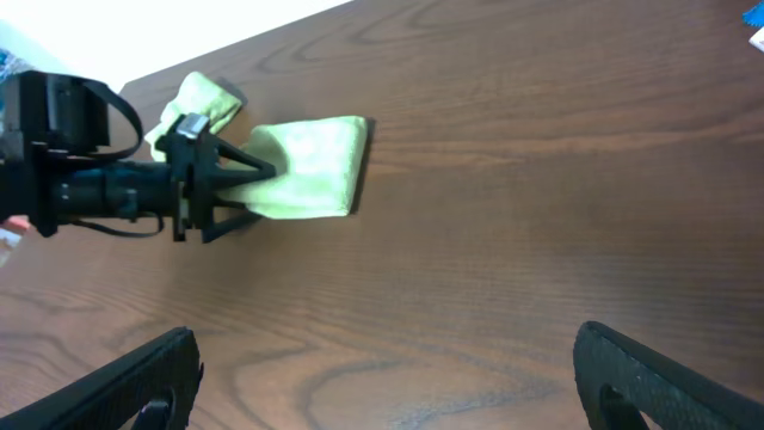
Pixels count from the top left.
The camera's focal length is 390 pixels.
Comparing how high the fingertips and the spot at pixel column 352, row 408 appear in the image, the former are higher.
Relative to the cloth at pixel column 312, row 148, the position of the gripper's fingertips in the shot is lower.
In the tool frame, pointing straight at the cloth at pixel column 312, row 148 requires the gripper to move down.
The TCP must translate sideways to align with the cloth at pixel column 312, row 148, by 8 cm left.
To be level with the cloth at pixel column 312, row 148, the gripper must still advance 35 cm.
